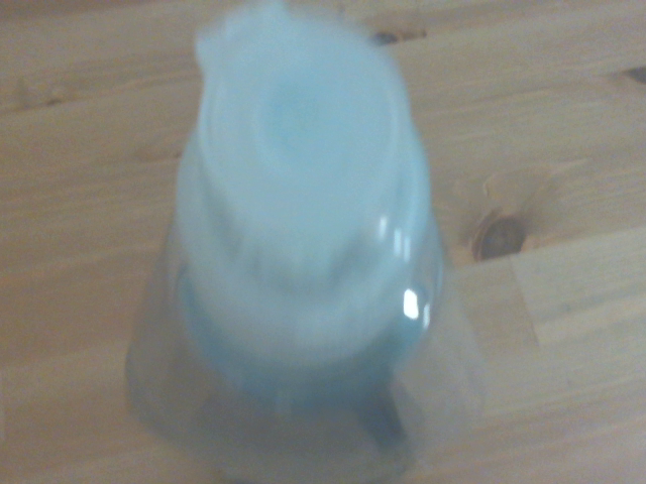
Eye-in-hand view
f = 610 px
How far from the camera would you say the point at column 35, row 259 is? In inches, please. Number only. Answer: 12.4
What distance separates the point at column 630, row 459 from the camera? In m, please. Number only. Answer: 0.287
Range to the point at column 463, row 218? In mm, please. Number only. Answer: 330
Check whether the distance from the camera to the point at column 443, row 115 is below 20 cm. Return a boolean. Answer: false
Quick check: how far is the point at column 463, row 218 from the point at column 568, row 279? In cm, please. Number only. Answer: 6.2
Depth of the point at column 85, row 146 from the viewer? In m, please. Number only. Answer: 0.338
